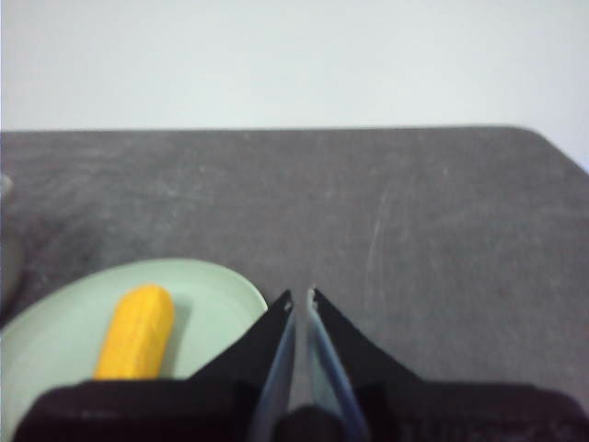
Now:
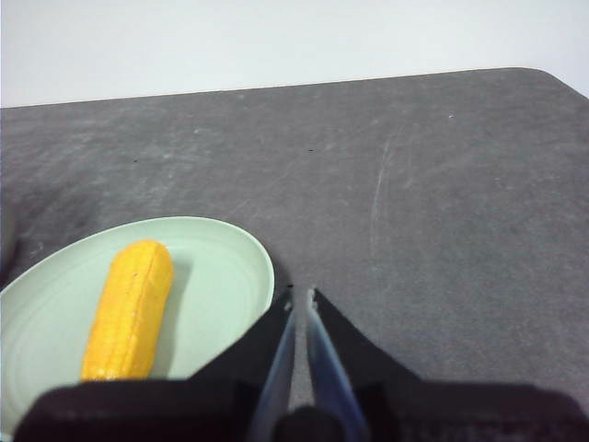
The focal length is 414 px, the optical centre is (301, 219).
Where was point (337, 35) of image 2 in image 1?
[341, 86]
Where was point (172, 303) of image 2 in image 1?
[171, 347]
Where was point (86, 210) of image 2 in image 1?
[91, 244]
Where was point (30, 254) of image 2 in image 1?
[35, 287]
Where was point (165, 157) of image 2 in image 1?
[170, 194]
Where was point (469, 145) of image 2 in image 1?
[462, 203]
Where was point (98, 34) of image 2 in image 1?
[114, 70]
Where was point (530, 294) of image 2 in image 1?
[514, 358]
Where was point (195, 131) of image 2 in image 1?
[201, 169]
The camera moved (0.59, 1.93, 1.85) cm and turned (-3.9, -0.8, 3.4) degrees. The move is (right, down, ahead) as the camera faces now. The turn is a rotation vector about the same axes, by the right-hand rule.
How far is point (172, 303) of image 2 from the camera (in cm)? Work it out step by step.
Match in image 1: (171, 347)
Lens distortion: small
Without the rotation = (171, 347) rotated by (3.9, 0.8, -3.4) degrees = (187, 323)
Parallax in y = 323 − 303 = 20 px
Pixels from centre = 323 − 219 = 104 px
Depth = (focal length × move down − pixels from centre × move ahead) ÷ parallax = (414 × 1.93 − 104 × 1.85) ÷ 20 = (799.02 − 192.4) ÷ 20 = 606.62 ÷ 20 = 30.3 cm
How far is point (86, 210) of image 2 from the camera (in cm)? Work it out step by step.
Match in image 1: (91, 244)
Lens distortion: small
Without the rotation = (91, 244) rotated by (3.9, 0.8, -3.4) degrees = (100, 228)
Parallax in y = 228 − 210 = 18 px
Pixels from centre = 228 − 219 = 9 px
Depth = (focal length × move down − pixels from centre × move ahead) ÷ parallax = (414 × 1.93 − 9 × 1.85) ÷ 18 = (799.02 − 16.65) ÷ 18 = 782.37 ÷ 18 = 43.5 cm
